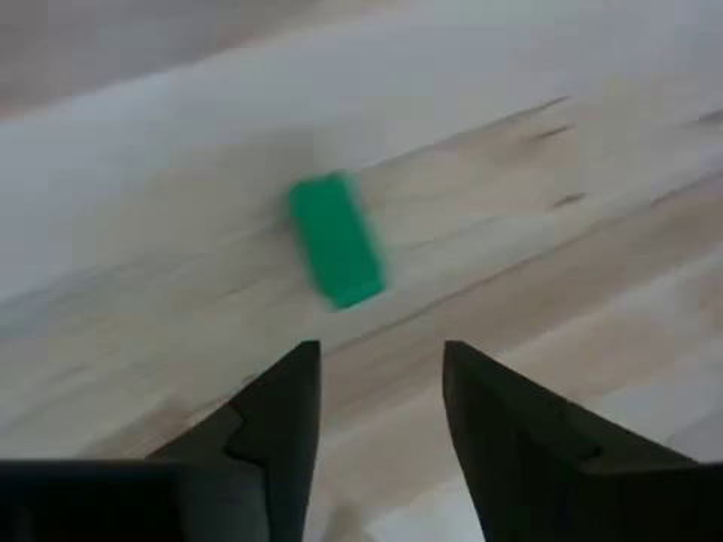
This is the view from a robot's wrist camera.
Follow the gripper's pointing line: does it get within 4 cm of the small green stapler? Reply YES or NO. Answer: YES
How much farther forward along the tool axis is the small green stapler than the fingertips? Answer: 3.8 cm
